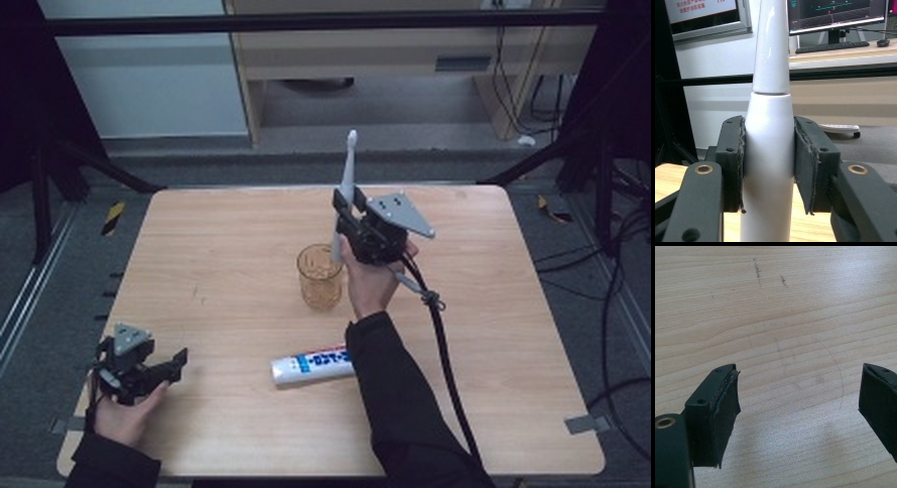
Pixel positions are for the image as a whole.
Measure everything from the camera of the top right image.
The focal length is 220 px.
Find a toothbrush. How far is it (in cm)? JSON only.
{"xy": [769, 151], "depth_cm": 9.4}
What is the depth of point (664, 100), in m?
1.49
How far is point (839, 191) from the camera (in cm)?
7.0
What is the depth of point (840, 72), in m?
0.92
